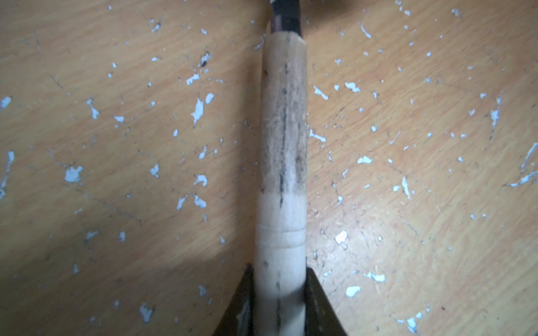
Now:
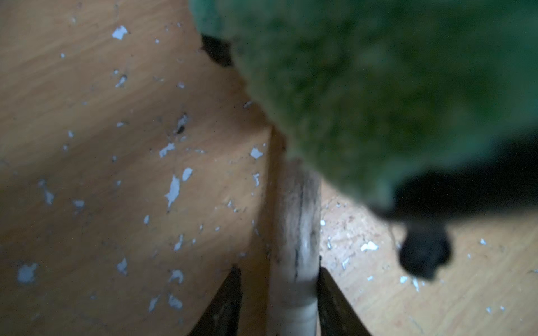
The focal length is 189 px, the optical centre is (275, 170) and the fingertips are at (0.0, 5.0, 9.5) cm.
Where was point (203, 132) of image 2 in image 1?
[222, 66]
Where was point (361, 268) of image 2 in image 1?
[359, 177]
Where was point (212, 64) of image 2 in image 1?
[229, 17]
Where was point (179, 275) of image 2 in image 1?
[203, 179]
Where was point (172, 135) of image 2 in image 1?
[196, 68]
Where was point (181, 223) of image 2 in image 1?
[205, 137]
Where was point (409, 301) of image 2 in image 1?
[403, 207]
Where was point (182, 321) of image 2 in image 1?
[206, 218]
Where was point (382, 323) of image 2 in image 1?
[381, 225]
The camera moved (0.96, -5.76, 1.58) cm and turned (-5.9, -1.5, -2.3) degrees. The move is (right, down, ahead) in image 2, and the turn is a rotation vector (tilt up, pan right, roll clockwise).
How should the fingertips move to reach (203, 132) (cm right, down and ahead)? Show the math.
Match in image 1: (222, 66)
Lens distortion: small
Without the rotation = (222, 66) rotated by (5.9, 1.5, 2.3) degrees = (229, 38)
Disparity in y = 38 - 132 = -94 px
Pixels from centre = 38 - 170 = -132 px
Depth = (focal length * move down - pixels from centre * move ahead) / disparity = (189 * (-5.76) - (-132) * 1.58) / (-94) = (-1088.64 - (-208.56)) / (-94) = -880.08 / (-94) = 9.4 cm
Right of the camera = (x - centre x) * depth / focal length = (203 - 275) * 9.4 / 189 = -3.6 cm
Down from the camera = (y - centre y) * depth / focal length = (132 - 170) * 9.4 / 189 = -1.9 cm
From the fingertips = (right, down, depth) - fingertips = (-3.6, -1.9, 9.4) - (0.0, 5.0, 9.5) = (-3.6, -6.9, -0.1) cm
Would closing now pinch that exact spot? no
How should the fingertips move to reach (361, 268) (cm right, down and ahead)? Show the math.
Match in image 1: (359, 177)
Lens distortion: small
Without the rotation = (359, 177) rotated by (5.9, 1.5, 2.3) degrees = (365, 161)
Disparity in y = 161 - 268 = -107 px
Pixels from centre = 161 - 170 = -9 px
Depth = (focal length * move down - pixels from centre * move ahead) / disparity = (189 * (-5.76) - (-9) * 1.58) / (-107) = (-1088.64 - (-14.22)) / (-107) = -1074.42 / (-107) = 10.0 cm
Right of the camera: about 4.6 cm
Down from the camera: about 4.9 cm
From the fingertips = (right, down, depth) - fingertips = (4.6, 4.9, 10.0) - (0.0, 5.0, 9.5) = (4.6, -0.1, 0.5) cm
Would closing now pinch that exact spot? maybe
